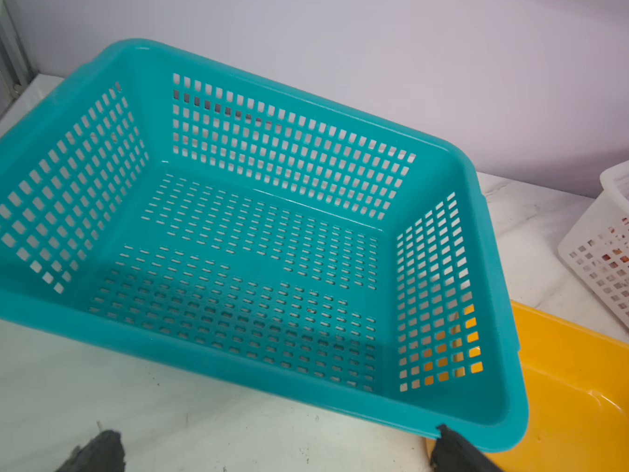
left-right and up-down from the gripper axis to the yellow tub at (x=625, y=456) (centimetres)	right by 32 / down by 19
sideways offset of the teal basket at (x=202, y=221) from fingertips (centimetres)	left by 8
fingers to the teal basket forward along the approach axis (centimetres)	26
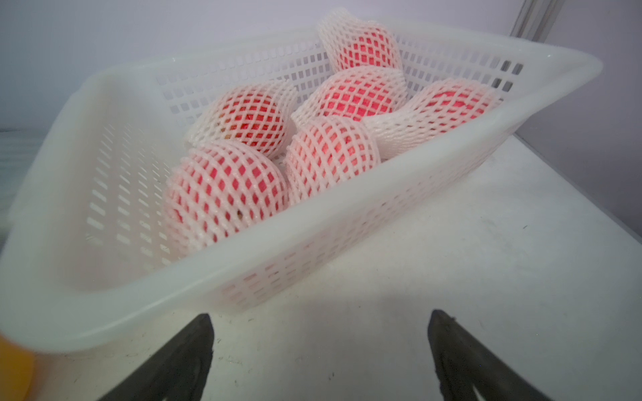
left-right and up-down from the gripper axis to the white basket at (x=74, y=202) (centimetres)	left by 10 / up by 4
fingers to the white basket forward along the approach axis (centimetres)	2
